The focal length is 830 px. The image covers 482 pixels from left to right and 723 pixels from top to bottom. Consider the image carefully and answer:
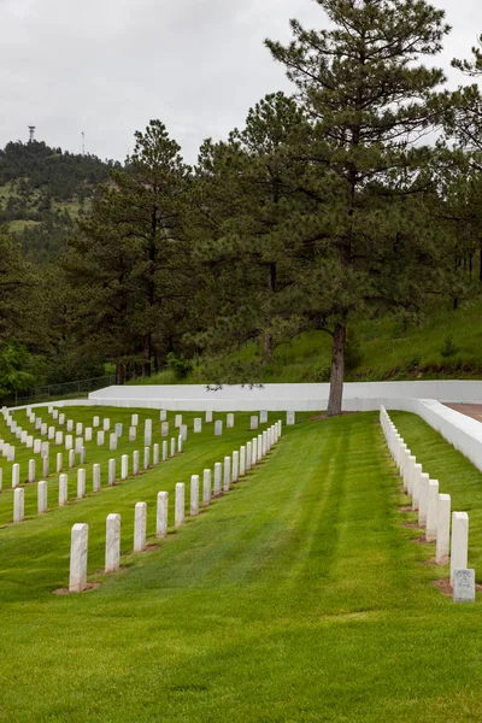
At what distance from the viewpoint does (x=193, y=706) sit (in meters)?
5.76

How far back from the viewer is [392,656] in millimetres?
6340

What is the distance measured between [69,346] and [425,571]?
6928 centimetres

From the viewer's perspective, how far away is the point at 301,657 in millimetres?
6520

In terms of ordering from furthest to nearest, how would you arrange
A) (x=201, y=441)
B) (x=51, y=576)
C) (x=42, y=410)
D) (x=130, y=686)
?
(x=42, y=410), (x=201, y=441), (x=51, y=576), (x=130, y=686)

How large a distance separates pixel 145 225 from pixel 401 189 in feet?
91.0

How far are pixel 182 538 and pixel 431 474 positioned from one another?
16.0 feet

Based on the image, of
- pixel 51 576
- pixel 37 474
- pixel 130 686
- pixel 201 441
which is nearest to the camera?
pixel 130 686

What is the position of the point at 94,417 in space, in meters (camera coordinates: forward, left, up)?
(40.78, 7.20, -2.76)

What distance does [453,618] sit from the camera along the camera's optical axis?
23.7ft

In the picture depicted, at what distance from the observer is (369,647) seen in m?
6.59

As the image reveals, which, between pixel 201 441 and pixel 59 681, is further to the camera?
pixel 201 441

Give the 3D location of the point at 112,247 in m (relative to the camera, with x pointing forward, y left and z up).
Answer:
(58.75, 9.10, 8.07)

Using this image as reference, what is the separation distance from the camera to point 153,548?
12648mm

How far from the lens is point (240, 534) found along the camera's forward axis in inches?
497

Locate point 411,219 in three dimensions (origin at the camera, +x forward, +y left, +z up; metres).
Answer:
(31.12, -6.40, 5.32)

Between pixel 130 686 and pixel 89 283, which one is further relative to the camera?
pixel 89 283

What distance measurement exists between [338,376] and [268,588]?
84.3ft

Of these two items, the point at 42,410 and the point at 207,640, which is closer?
the point at 207,640

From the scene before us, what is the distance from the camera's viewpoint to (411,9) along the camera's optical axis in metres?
32.6

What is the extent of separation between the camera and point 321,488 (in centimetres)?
1620

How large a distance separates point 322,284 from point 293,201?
4461mm

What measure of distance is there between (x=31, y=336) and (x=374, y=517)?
59053mm
